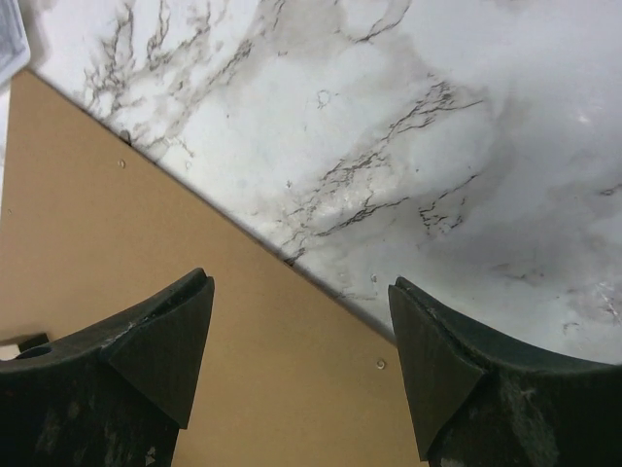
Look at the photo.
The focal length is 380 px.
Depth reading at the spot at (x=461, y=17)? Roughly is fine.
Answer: 14 cm
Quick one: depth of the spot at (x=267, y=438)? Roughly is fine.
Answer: 23 cm
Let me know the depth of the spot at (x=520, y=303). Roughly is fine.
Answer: 15 cm
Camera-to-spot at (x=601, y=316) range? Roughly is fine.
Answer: 14 cm
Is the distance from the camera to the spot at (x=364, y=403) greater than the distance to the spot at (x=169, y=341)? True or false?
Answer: true
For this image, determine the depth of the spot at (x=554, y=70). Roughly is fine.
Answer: 13 cm
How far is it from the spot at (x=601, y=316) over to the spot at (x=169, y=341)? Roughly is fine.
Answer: 15 cm
